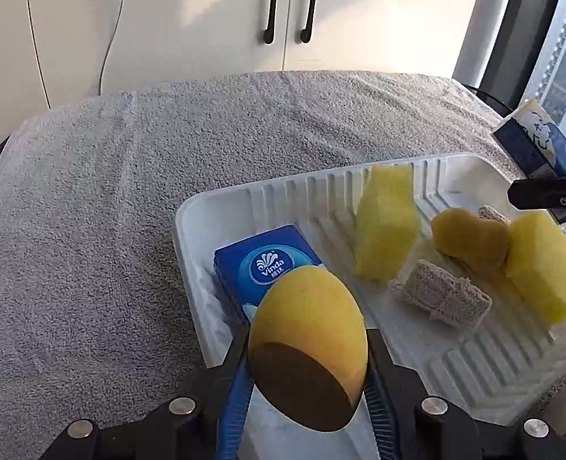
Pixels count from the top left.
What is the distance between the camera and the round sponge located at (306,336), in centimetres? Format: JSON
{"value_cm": 9.1}
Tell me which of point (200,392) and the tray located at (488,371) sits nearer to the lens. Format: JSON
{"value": "point (200,392)"}
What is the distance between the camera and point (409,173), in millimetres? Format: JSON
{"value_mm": 209}
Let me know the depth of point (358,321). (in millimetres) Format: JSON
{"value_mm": 100}
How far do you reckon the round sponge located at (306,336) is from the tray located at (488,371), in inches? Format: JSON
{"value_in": 5.9}
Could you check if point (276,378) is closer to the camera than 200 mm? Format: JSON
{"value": true}
